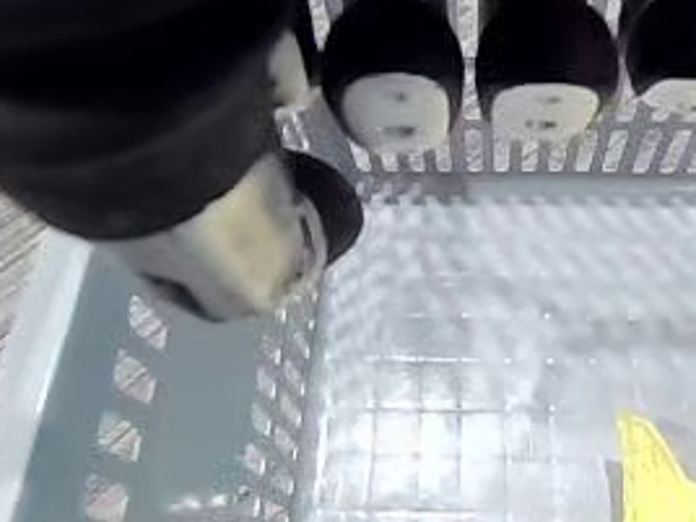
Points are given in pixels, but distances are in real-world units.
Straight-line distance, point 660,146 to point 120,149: 34.5 centimetres.
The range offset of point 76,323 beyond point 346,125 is 7.7 centimetres.
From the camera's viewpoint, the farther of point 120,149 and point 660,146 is point 660,146.
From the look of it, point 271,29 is 6.7 centimetres from the camera.
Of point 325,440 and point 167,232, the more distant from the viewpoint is point 325,440.
